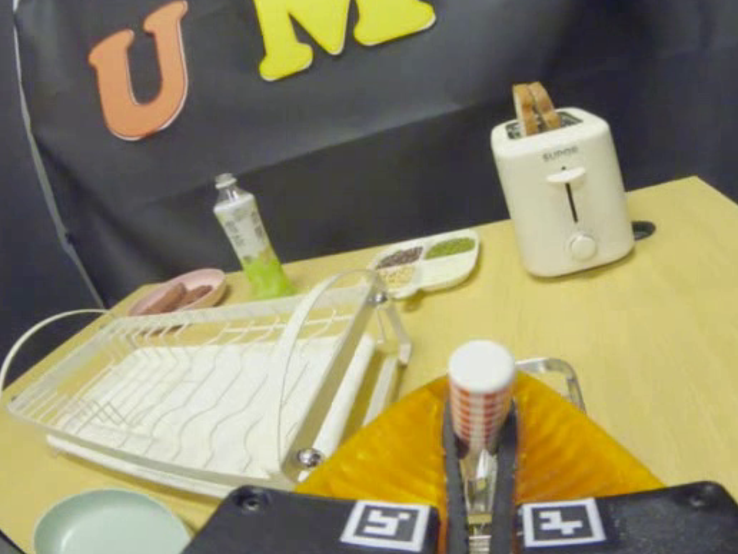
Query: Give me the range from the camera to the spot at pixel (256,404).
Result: 41.0 cm
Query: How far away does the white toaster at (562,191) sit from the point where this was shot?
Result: 42.0 cm
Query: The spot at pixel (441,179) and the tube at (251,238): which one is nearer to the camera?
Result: the tube at (251,238)
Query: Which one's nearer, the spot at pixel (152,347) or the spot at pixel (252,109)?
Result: the spot at pixel (152,347)
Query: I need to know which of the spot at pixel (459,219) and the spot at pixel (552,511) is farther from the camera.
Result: the spot at pixel (459,219)
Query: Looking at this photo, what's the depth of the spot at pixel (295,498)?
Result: 8.2 cm
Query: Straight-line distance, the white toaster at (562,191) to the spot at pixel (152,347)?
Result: 57.7 cm
